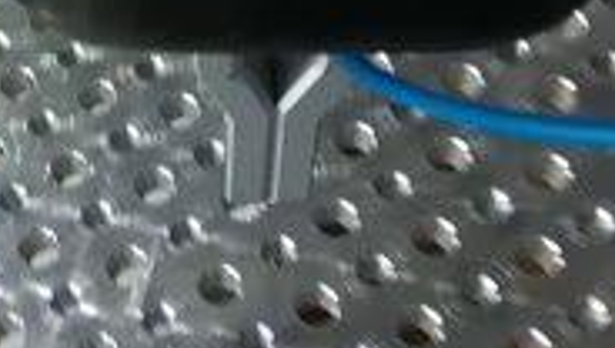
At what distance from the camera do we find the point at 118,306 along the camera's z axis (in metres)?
0.21

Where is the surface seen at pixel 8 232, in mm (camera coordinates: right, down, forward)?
(-65, 13, 217)

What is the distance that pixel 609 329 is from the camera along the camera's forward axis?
0.677 ft

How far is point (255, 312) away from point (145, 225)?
0.102 ft

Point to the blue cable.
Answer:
[559,128]

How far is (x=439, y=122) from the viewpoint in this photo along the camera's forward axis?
228 mm

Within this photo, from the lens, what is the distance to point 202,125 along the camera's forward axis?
229 millimetres

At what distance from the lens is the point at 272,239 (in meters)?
0.21

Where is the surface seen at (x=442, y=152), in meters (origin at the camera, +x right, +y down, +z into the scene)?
(0.029, -0.005, 0.225)

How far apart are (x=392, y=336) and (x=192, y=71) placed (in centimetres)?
7.7

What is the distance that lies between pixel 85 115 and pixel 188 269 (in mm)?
47

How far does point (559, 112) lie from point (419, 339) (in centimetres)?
6.0

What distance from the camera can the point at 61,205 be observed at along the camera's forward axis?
8.67 inches

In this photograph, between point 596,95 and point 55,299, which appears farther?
point 596,95

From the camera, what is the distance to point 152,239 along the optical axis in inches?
8.50

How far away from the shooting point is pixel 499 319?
20.7cm
